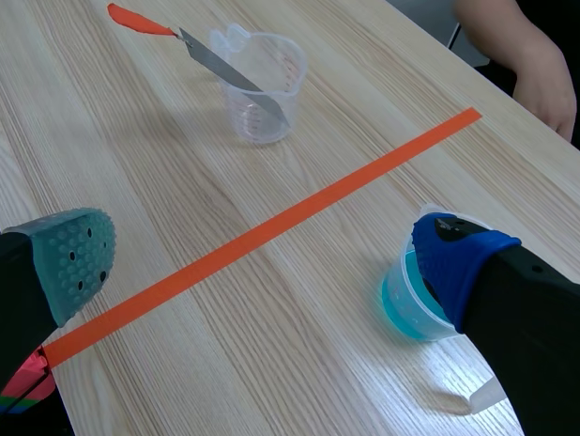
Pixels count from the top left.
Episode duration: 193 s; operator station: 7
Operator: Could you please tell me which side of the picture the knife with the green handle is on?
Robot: The handle of the knife is actually orange-red, not green, and it is towards the upper left.
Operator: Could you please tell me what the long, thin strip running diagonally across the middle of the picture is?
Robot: It looks like a strip of orange tape stuck on the table.
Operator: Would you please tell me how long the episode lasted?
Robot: The episode lasted 193 s.
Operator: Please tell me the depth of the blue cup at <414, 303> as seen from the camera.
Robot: Close to 267 mm.
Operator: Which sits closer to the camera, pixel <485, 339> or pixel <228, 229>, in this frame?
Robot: Pretty sure it's pixel <485, 339>.
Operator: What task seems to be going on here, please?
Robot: Moving or pouring a cup of liquid
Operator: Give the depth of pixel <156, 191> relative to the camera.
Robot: Depth: 383 mm.
